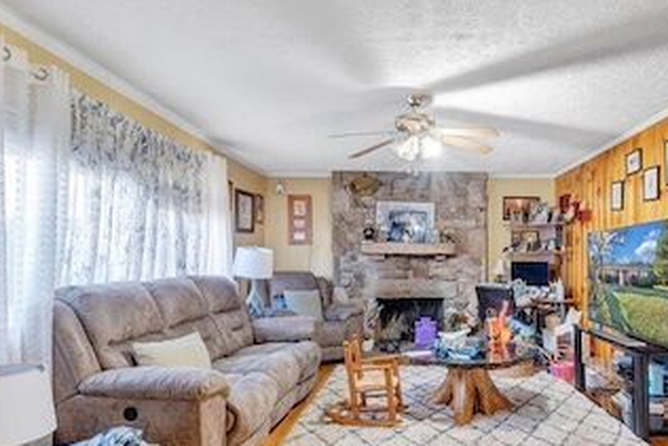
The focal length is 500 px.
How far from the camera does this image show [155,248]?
411 centimetres

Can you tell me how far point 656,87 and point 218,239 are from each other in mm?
3934

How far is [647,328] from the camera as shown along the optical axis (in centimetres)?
312

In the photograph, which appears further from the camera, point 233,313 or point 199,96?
point 233,313

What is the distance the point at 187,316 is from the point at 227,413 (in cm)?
125

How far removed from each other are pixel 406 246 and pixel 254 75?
144 inches

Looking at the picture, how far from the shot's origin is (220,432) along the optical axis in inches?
106

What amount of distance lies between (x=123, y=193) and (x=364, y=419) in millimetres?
2269

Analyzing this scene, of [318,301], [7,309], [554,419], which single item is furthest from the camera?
[318,301]

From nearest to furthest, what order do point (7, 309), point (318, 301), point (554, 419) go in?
point (7, 309) → point (554, 419) → point (318, 301)

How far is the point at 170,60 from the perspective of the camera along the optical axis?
3.10m

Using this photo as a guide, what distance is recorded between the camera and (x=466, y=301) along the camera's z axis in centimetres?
631

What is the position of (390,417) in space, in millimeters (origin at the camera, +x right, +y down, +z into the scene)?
(421, 1380, 3398)

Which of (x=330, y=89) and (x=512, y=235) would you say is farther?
(x=512, y=235)

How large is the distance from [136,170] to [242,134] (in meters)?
1.18

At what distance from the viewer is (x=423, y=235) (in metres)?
6.44

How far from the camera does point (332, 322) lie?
5390 millimetres

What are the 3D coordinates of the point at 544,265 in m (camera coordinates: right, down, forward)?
(2.78, 0.57, 6.12)

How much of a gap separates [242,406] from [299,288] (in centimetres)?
312

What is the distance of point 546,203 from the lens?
6.24 m

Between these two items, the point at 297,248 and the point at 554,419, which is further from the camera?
the point at 297,248

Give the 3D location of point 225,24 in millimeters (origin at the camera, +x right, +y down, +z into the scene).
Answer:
(-475, -923, 2561)

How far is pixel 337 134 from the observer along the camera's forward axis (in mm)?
4513
